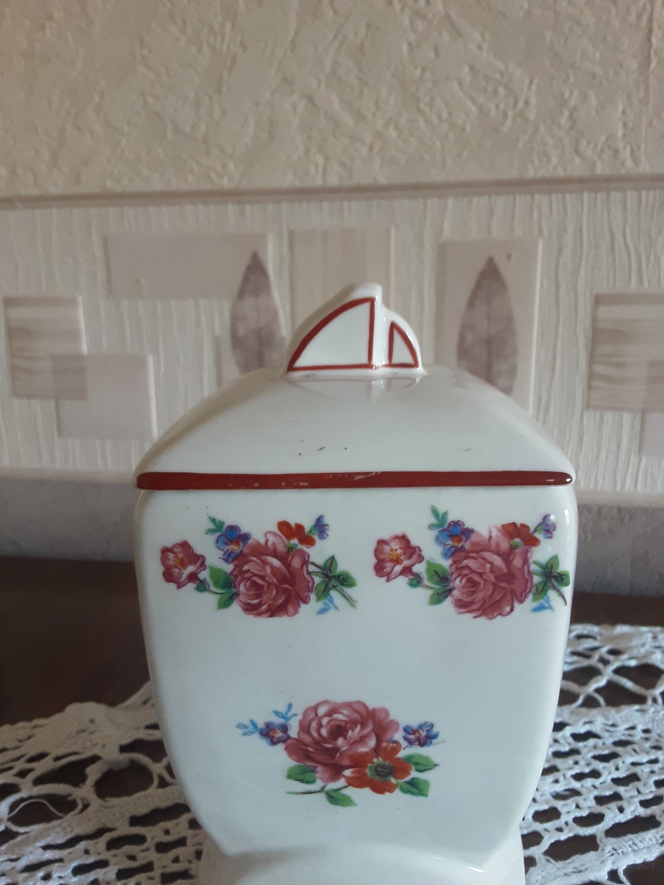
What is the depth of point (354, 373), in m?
0.203
